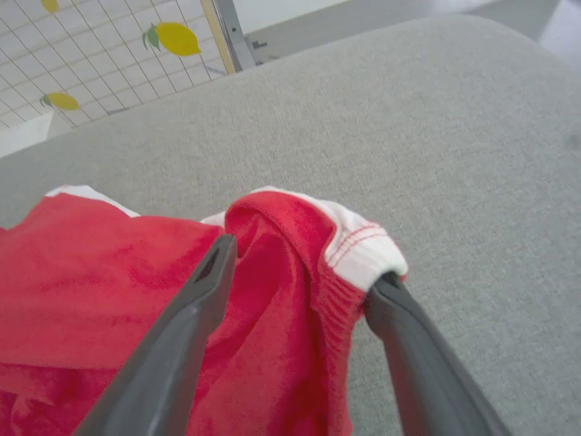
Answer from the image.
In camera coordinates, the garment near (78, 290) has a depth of 14.9 cm.
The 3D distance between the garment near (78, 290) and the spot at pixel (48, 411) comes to 5.6 cm.
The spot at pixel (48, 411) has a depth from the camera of 13.4 cm.
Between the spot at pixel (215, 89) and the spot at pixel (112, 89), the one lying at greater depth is the spot at pixel (112, 89).
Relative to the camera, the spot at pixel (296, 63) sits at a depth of 29.9 cm.
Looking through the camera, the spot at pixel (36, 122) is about 73.2 cm away.
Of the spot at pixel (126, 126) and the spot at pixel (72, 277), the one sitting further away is the spot at pixel (126, 126).
